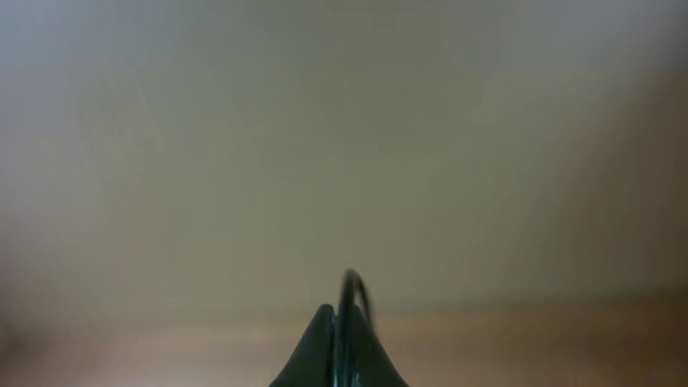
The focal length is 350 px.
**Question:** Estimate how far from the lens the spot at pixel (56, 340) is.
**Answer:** ~829 mm.

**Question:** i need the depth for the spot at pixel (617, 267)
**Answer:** ~638 mm.

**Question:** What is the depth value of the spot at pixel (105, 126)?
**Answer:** ~602 mm.

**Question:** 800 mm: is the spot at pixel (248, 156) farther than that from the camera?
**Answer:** Nope.

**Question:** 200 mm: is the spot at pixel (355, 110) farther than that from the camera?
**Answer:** Yep.

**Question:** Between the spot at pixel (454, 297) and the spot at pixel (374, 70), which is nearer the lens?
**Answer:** The spot at pixel (374, 70).

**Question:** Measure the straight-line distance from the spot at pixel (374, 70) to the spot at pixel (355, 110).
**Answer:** ~67 mm.

